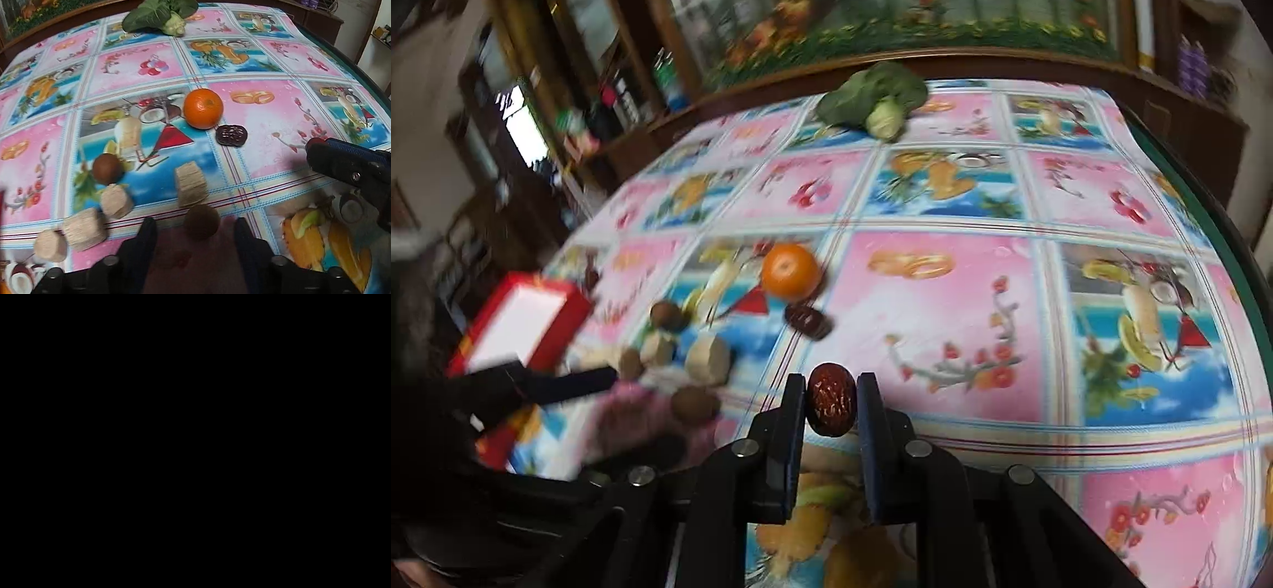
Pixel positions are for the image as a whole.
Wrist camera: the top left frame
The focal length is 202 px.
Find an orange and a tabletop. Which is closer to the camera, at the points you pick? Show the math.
Orange: pixel (203, 108), depth: about 15.8 cm
Tabletop: pixel (262, 46), depth: about 29.9 cm
Depths: 15.8 < 29.9
Closer: orange
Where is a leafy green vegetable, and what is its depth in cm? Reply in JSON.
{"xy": [164, 13], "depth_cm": 27.1}
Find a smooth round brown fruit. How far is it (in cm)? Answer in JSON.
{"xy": [107, 168], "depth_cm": 13.4}
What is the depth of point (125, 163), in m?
0.161
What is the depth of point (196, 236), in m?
0.123
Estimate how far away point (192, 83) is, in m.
0.220
